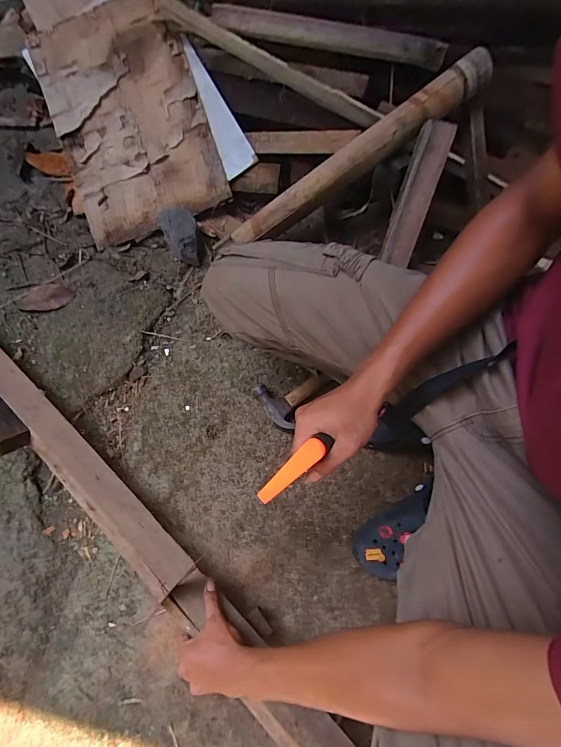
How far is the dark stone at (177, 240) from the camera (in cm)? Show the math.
Edges: (173, 207), (190, 266)
Actual size ≈ 13.6 cm
Size in pixels = √((190 − 173)² + (266 − 207)²) = 61 px
Focal length ≈ 370 px
Distance from the camera = focal length × actual size ÷ size in pixels = 370 × 13.6 ÷ 61 = 82.5 cm
